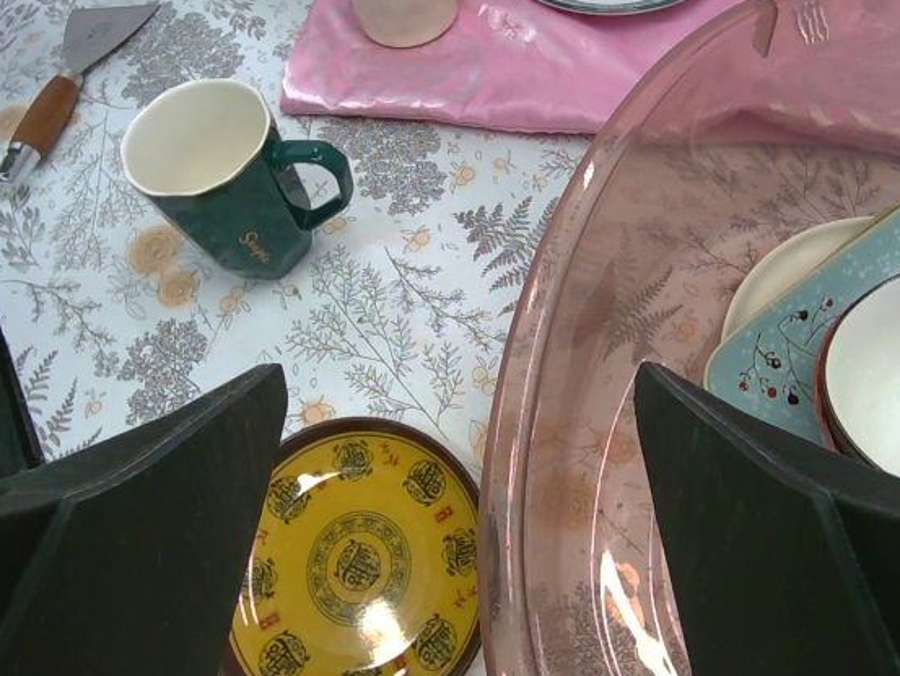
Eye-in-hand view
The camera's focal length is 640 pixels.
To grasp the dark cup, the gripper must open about 7.8 centimeters.
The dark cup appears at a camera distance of 34.8 centimeters.
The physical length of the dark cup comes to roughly 11.7 centimeters.
